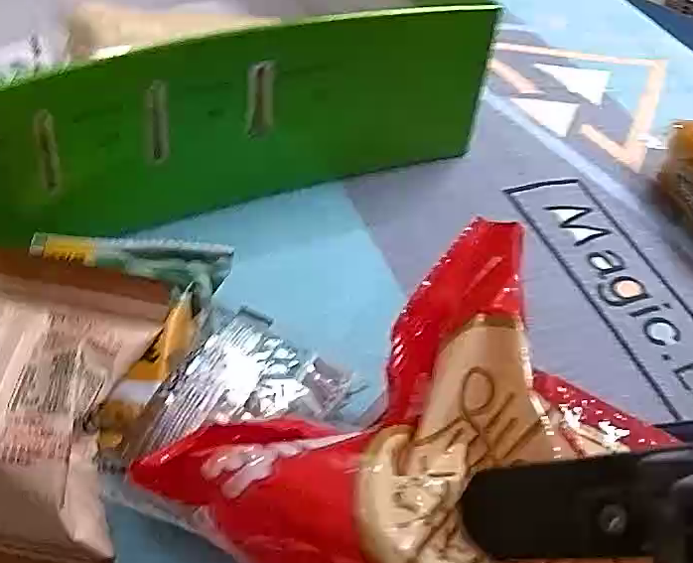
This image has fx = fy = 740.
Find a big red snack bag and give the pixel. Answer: [457, 529]
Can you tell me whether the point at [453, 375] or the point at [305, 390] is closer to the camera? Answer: point at [453, 375]
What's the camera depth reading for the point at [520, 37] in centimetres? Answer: 41.3
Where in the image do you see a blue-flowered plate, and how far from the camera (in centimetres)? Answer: No blue-flowered plate in view
